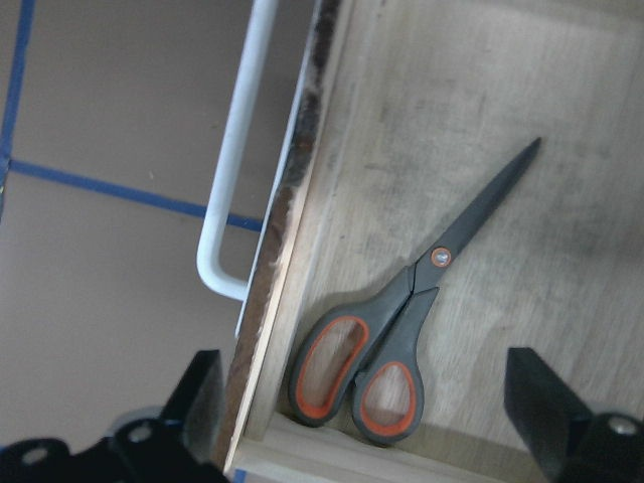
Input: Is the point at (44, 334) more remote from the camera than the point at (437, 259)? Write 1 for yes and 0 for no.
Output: 1
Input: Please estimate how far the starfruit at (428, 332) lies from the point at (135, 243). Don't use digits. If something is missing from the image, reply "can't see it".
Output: can't see it
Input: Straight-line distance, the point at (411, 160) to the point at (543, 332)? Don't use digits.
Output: Twelve centimetres.
